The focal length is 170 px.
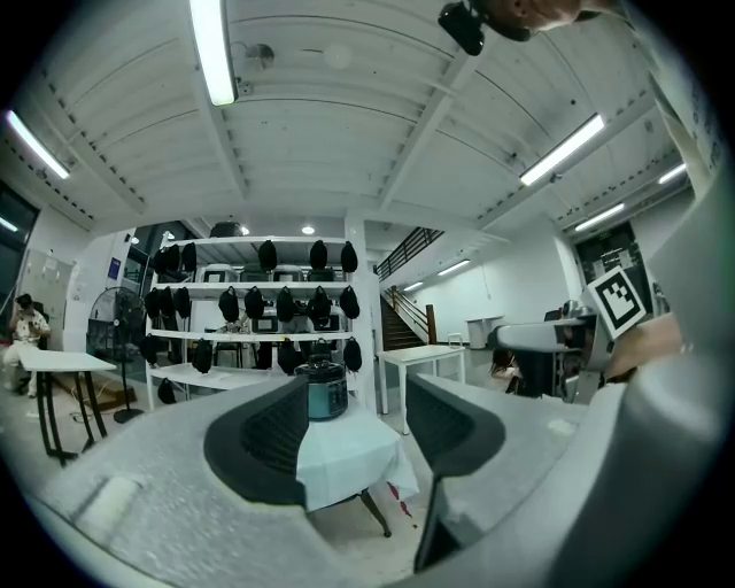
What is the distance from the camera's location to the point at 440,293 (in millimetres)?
5325

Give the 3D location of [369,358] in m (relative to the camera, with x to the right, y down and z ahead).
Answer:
(0.080, 0.685, 1.731)

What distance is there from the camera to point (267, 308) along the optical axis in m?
1.428

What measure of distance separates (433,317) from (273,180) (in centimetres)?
444.3

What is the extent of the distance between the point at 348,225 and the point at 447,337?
4473 mm

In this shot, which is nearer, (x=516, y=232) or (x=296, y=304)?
(x=296, y=304)

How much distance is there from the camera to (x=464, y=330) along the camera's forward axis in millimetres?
4382

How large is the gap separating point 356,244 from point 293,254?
758 millimetres

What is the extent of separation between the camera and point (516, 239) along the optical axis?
10.270 feet

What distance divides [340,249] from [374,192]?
122.0 cm

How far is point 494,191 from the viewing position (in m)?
2.076

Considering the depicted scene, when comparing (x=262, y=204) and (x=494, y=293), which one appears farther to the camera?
(x=494, y=293)

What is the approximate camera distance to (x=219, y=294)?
1353 mm

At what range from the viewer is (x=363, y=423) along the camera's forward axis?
619mm

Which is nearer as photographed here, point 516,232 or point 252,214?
point 252,214

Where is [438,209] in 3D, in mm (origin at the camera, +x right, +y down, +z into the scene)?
(1296, -1413, 2634)

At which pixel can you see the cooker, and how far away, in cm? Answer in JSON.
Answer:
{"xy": [327, 392], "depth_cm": 65.7}

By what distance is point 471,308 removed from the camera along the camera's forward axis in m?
4.268
